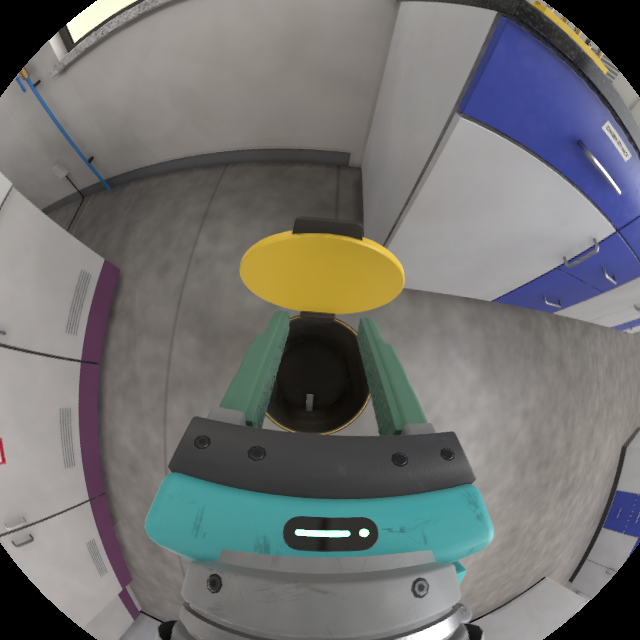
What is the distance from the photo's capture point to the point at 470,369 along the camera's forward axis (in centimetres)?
81.0

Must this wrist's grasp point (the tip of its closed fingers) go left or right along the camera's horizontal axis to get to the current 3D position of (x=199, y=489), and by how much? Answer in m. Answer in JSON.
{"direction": "left", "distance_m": 0.030}

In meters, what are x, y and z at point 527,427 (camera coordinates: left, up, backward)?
(-1.025, -0.531, -0.750)

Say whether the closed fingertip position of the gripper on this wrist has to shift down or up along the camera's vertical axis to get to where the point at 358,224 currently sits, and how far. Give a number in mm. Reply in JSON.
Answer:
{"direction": "up", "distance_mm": 99}

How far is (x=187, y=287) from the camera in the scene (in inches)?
33.00

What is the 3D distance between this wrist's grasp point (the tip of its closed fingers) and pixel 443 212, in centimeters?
37.9

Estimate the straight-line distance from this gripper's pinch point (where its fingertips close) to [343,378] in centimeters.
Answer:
62.6

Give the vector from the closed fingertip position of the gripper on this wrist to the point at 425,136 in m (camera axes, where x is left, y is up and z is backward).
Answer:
(-0.173, 0.309, -0.111)

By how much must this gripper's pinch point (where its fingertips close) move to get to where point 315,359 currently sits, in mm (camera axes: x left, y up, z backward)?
(18, -128, -603)

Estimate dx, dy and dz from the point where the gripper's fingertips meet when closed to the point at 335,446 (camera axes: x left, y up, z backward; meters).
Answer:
(-0.001, -0.030, 0.113)

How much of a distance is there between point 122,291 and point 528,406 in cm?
202.6

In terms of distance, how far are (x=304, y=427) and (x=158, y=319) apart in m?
0.745

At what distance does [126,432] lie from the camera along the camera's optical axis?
678 millimetres

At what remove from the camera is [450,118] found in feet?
0.660

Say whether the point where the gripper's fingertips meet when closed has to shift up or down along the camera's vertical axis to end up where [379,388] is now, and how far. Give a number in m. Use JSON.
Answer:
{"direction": "down", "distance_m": 0.028}

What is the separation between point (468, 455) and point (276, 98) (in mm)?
1678

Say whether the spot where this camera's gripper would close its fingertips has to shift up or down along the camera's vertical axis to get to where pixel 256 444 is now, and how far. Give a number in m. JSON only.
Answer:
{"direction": "down", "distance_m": 0.029}

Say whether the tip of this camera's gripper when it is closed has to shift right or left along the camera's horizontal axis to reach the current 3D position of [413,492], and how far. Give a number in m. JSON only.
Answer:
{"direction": "right", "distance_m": 0.019}

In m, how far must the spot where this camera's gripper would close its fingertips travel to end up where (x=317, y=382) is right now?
0.619

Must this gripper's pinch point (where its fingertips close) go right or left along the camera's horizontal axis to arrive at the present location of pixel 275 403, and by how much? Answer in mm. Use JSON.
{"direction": "left", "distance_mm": 113}
